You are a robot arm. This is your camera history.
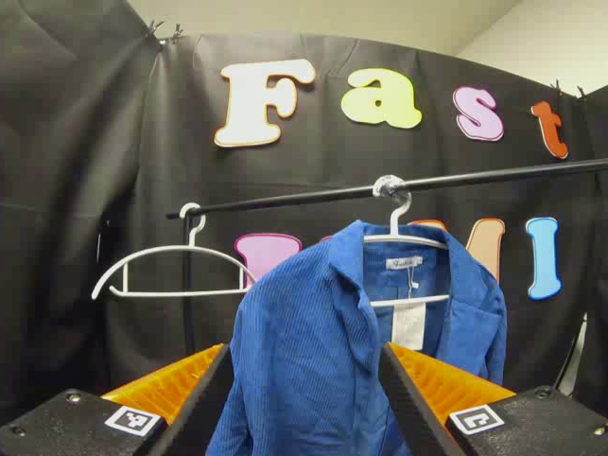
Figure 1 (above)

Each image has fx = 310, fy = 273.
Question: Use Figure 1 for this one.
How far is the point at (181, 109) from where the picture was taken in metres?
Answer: roughly 0.732 m

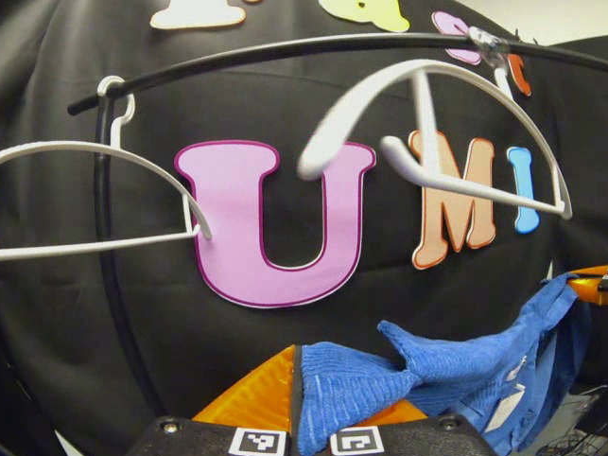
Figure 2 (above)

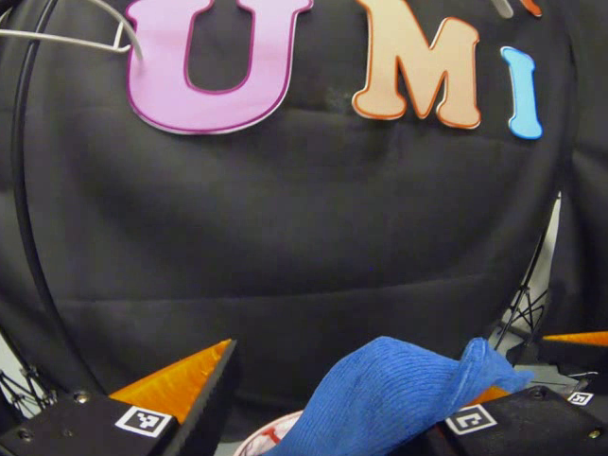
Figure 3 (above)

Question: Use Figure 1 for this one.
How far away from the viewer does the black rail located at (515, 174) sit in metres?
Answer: roughly 0.315 m

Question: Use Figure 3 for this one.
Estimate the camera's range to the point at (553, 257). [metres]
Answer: roughly 0.890 m

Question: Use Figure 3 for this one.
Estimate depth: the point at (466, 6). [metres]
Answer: roughly 0.449 m

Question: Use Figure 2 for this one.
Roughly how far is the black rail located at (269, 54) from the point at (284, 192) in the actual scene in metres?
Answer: roughly 0.272 m

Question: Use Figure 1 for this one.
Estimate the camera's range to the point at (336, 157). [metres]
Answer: roughly 0.726 m

